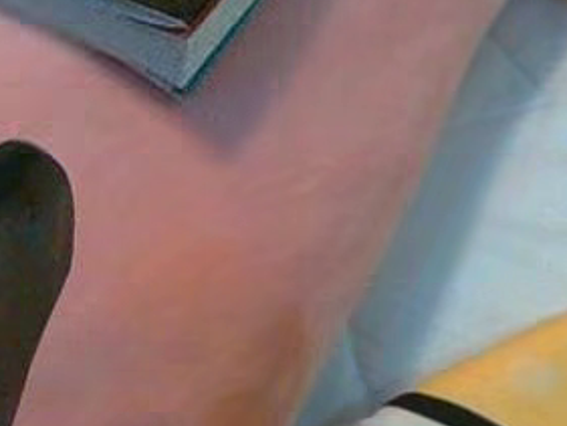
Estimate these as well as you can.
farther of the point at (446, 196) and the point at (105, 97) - The point at (446, 196)
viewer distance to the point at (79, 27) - 15.2 centimetres
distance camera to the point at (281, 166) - 16.7 centimetres
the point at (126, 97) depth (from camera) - 15.5 centimetres
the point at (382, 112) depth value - 19.0 centimetres
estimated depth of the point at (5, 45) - 15.4 centimetres
